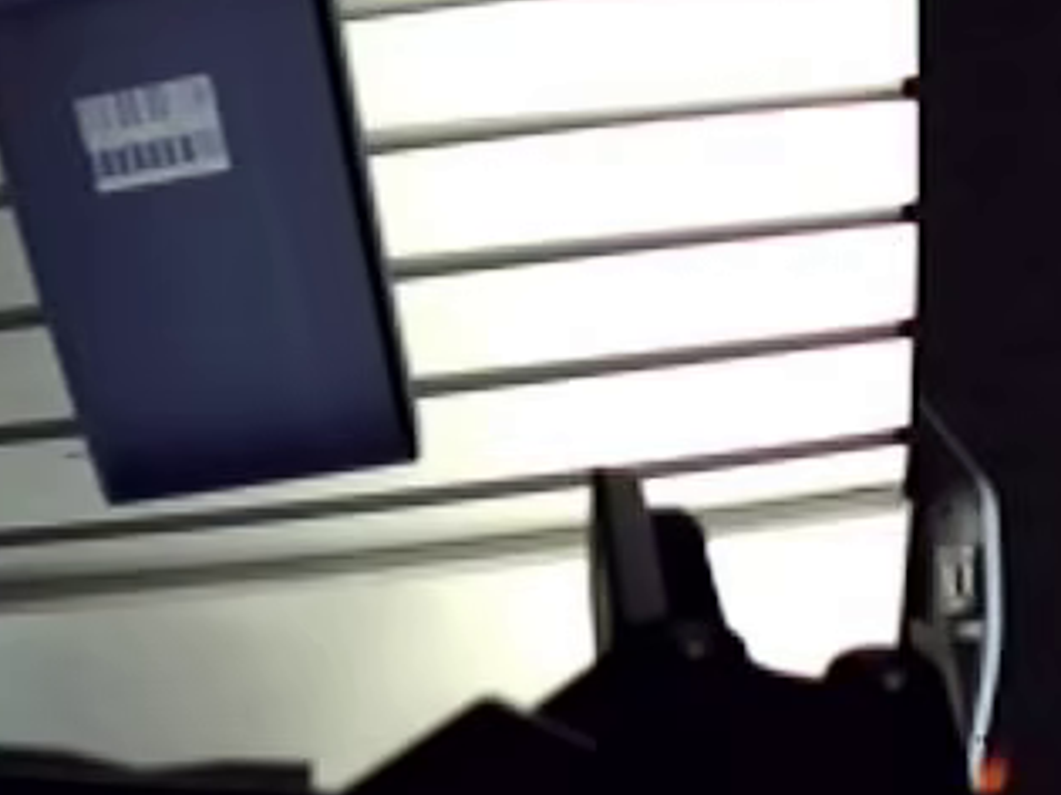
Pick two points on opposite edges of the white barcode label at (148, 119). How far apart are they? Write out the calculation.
True size ~ 3.5 cm
Edges: (142, 85), (161, 181)
Size in pixels = sqrt((161 - 142)**2 + (181 - 85)**2) = 98 px
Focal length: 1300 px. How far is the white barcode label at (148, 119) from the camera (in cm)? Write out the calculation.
Distance = focal length * true size / size in pixels = 1300 * 3.5 / 98 = 46.4 cm
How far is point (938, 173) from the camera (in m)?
1.494
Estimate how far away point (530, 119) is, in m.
0.463
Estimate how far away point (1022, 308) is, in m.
1.584
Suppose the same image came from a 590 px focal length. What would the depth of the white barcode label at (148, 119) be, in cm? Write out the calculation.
Distance = focal length * true size / size in pixels = 590 * 3.5 / 98 = 21.1 cm
